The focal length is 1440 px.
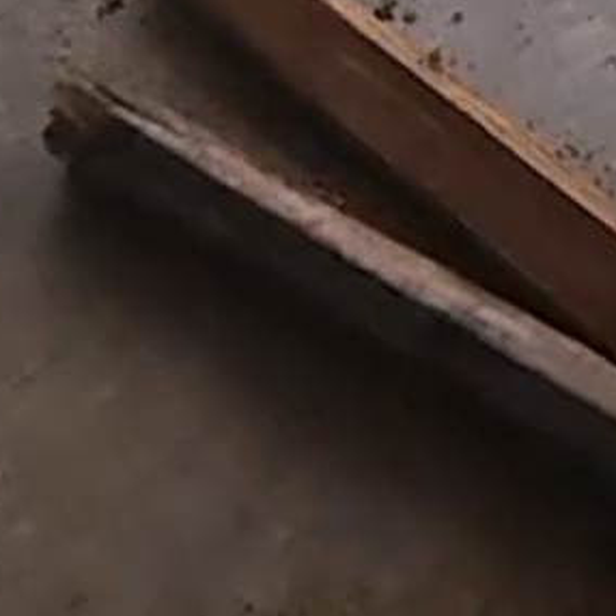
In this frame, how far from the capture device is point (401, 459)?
524 millimetres

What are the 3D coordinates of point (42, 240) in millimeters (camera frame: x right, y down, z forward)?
(-101, -26, 550)

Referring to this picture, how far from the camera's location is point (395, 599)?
1.671ft

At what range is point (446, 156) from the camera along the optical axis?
545mm

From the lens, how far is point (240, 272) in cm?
54.4

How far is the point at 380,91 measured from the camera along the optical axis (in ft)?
1.815

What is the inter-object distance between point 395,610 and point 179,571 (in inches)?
3.02

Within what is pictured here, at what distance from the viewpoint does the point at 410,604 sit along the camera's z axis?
50.9 centimetres

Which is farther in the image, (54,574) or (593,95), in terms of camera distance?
(593,95)

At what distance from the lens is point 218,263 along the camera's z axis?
545 millimetres

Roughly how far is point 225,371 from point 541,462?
0.394ft

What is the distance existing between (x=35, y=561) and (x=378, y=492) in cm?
12.3

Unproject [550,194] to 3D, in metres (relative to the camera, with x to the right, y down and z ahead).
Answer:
(0.091, -0.042, 0.534)

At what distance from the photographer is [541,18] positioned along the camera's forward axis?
593mm

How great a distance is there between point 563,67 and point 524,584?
213mm

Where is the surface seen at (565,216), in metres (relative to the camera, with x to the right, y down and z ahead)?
(0.096, -0.034, 0.532)

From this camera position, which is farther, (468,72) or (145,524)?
(468,72)

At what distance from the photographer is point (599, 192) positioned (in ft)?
1.839

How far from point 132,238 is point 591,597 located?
0.213 meters

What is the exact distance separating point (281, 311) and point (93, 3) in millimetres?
158

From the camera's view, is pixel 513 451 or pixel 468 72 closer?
pixel 513 451
